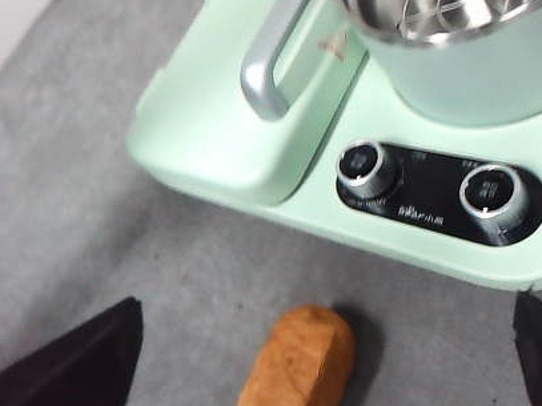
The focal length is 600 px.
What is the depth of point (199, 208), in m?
0.52
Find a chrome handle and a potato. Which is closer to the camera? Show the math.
Chrome handle: pixel (259, 87), depth ≈ 38.6 cm
Potato: pixel (292, 393), depth ≈ 34.9 cm
Compare the depths: 34.9 < 38.6
Closer to the camera: potato
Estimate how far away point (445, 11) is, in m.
0.37
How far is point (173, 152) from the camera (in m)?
0.44
